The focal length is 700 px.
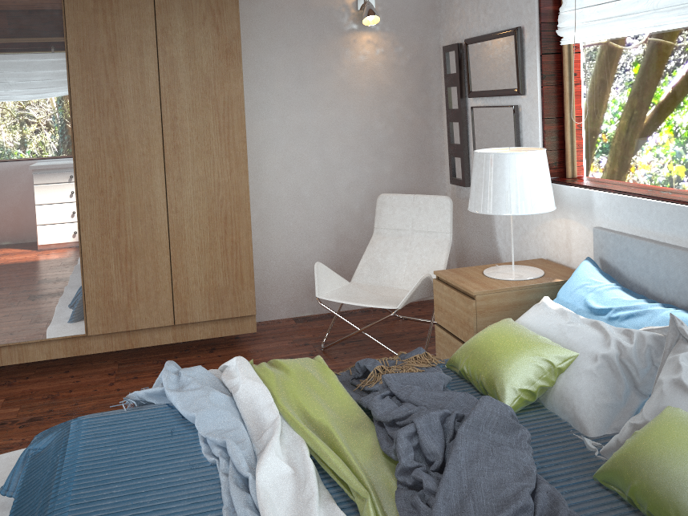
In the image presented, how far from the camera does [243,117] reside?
369cm

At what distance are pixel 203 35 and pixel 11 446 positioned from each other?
2.10 m

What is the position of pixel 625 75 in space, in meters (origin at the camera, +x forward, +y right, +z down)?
(3.08, 1.26, -0.82)

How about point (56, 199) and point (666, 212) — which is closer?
point (666, 212)

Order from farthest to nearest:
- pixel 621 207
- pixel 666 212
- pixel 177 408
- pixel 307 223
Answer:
pixel 307 223
pixel 621 207
pixel 666 212
pixel 177 408

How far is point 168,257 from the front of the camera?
3729 millimetres

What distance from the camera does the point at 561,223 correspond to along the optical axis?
3.49 m

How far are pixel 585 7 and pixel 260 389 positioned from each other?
2276 mm

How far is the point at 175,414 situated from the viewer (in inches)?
100

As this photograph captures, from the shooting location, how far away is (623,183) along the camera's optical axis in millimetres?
3214

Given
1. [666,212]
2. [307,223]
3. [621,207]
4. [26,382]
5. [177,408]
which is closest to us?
[177,408]

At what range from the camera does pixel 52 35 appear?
3.35m

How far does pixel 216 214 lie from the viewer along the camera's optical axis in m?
3.75

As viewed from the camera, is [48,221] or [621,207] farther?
[48,221]

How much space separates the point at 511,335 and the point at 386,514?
1.00 metres

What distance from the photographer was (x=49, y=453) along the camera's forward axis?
241 cm

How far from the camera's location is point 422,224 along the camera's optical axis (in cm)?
411

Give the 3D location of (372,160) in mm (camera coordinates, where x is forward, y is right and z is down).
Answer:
(4565, 188, -636)

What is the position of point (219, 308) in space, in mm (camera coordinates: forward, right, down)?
(3862, -675, 266)

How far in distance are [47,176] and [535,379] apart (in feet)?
8.24

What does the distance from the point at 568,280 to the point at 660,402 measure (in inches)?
42.2

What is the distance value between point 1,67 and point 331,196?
209 centimetres

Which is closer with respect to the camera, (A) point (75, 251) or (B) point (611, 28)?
(B) point (611, 28)
